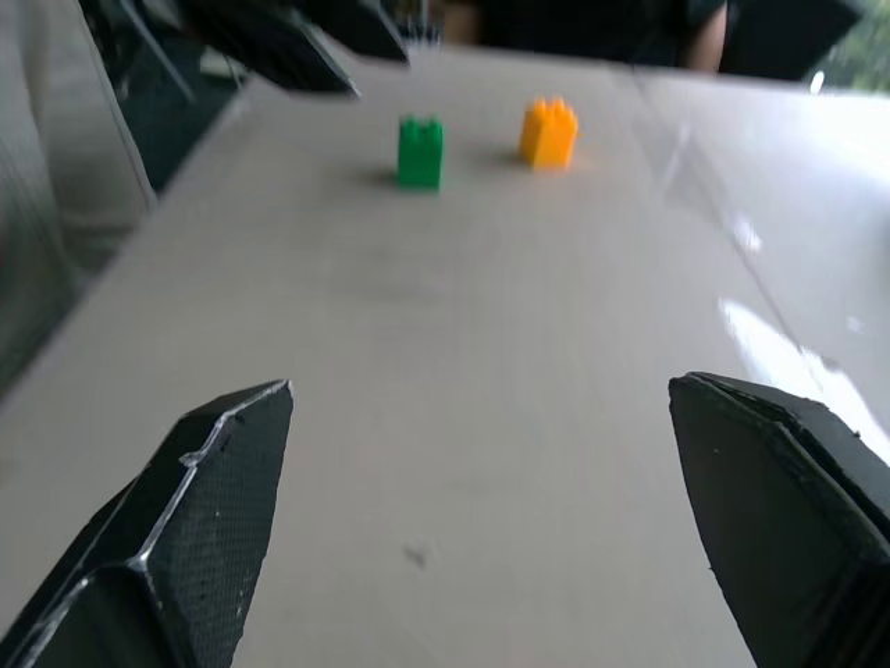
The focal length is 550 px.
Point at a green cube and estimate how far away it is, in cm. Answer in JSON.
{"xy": [422, 138], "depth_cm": 37.8}
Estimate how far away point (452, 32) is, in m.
0.844
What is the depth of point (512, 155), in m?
0.446
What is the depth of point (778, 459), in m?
0.068
